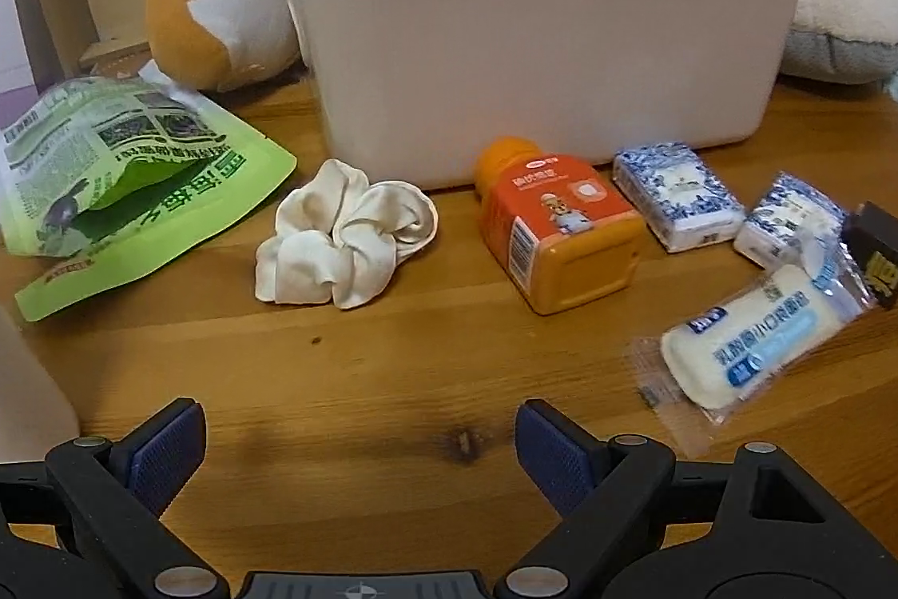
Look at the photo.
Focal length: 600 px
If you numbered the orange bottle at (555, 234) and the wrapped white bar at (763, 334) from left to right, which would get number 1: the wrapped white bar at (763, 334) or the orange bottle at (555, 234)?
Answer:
the orange bottle
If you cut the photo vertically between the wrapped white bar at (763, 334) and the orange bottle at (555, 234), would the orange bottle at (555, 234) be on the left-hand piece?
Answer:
yes
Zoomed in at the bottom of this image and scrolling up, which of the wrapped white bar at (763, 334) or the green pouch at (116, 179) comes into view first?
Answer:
the wrapped white bar
